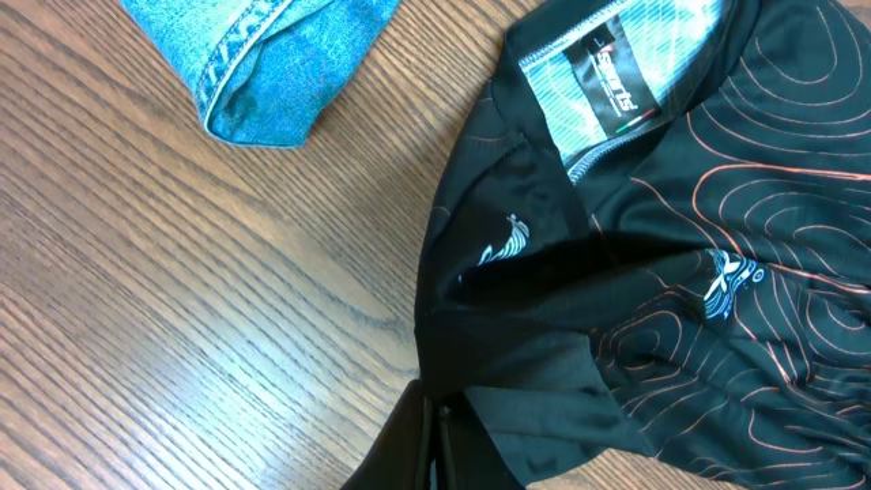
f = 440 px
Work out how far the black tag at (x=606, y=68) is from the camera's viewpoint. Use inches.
8.6 inches

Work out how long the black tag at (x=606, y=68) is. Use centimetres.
5.2 centimetres

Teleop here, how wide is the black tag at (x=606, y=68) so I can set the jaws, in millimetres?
29 millimetres

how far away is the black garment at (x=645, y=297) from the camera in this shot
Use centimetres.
23.0 centimetres

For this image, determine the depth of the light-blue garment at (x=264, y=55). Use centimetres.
19.4 centimetres

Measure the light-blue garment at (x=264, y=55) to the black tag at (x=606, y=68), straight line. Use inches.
6.4 inches

